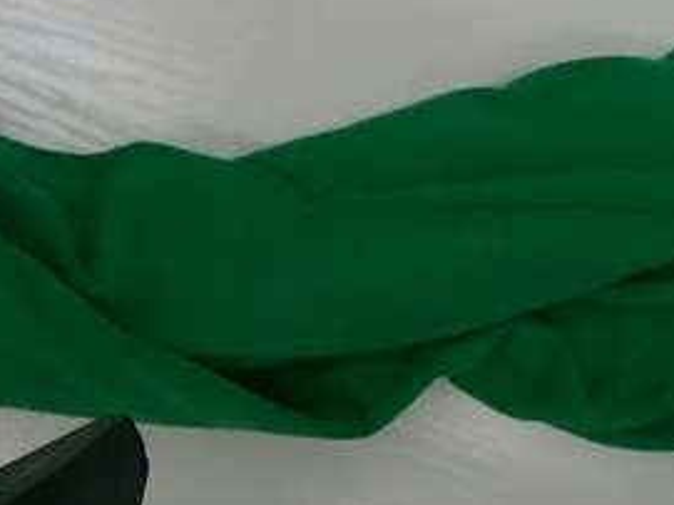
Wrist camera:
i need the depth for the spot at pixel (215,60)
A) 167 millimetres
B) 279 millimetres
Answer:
B
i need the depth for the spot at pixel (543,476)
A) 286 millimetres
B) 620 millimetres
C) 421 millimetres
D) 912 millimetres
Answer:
A
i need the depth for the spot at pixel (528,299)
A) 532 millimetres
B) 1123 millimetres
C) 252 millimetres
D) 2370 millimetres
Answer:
C
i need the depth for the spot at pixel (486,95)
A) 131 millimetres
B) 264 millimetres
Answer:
B
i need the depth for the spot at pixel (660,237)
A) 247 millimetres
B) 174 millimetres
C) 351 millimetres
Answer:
A
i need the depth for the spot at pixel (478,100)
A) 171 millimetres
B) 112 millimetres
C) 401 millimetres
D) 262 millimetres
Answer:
D
